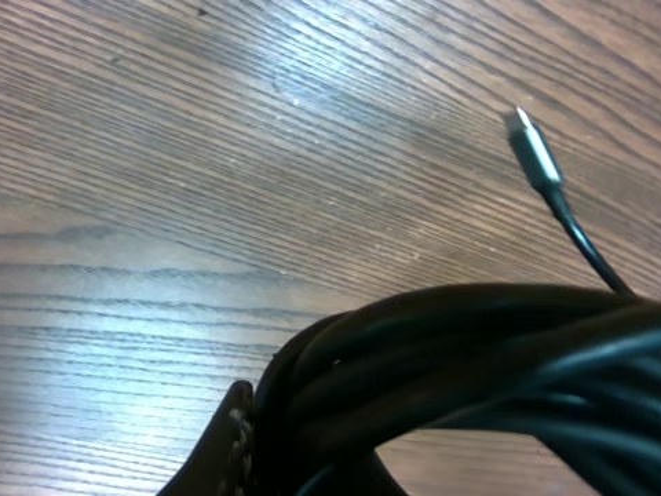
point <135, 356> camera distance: 21.7 centimeters
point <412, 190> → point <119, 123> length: 13.7 centimeters
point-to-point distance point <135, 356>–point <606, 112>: 26.4 centimeters
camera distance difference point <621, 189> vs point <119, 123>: 6.9 centimeters
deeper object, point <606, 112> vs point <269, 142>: Point <606, 112>
